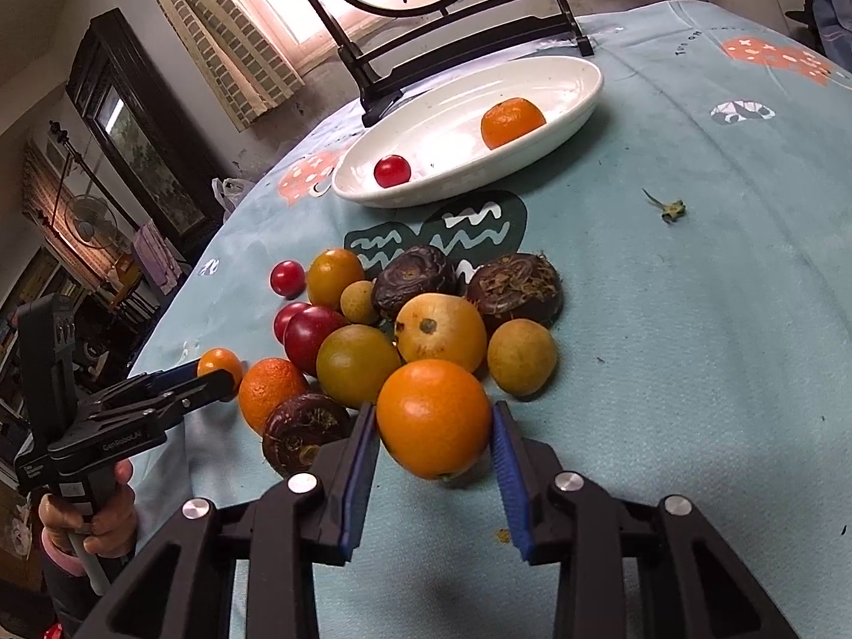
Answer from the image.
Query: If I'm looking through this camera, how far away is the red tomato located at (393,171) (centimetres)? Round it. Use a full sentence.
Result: From the viewpoint of this photo, the red tomato located at (393,171) is 27 centimeters away.
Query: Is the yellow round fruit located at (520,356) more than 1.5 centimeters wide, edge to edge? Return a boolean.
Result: true
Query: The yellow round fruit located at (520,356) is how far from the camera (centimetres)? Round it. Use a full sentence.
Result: The depth of the yellow round fruit located at (520,356) is 13 centimeters.
